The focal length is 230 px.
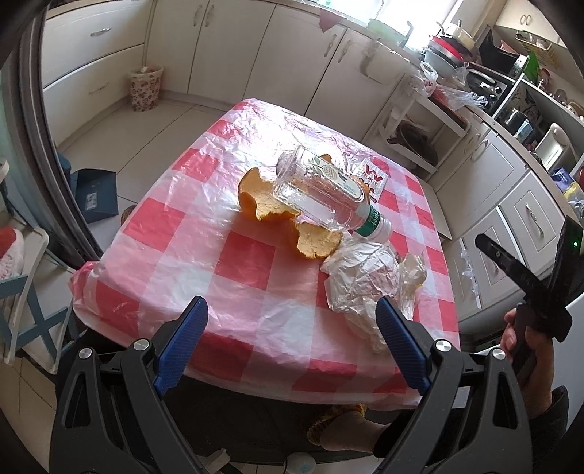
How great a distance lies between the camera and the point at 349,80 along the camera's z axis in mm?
925

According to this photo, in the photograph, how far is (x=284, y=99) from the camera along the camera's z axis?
108.0 centimetres

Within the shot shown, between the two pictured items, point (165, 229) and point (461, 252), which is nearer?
point (165, 229)

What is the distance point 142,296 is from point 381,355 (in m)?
0.252

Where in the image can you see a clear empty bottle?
[321,193]

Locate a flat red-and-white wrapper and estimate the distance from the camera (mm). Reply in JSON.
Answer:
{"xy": [374, 177], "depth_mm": 432}

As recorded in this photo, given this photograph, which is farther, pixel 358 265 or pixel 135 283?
pixel 358 265

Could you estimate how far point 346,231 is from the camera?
0.927 feet

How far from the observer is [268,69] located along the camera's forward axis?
37.24 inches

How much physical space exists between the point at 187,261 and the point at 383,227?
0.233m

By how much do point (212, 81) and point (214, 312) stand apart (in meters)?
1.335

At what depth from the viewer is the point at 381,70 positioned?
2.512 feet

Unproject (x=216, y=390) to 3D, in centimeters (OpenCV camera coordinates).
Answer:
(-19.3, 40.0, 46.2)

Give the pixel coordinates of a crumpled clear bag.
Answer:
[365, 288]

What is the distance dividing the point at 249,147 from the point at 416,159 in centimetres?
97.2

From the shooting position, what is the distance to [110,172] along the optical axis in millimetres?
675

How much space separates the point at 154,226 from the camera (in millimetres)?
209

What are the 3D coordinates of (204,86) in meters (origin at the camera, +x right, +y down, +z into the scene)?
(-0.506, -0.892, 1.042)

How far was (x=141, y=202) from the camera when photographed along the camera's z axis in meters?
0.217

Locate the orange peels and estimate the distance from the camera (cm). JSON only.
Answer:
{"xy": [270, 204], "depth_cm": 24.7}
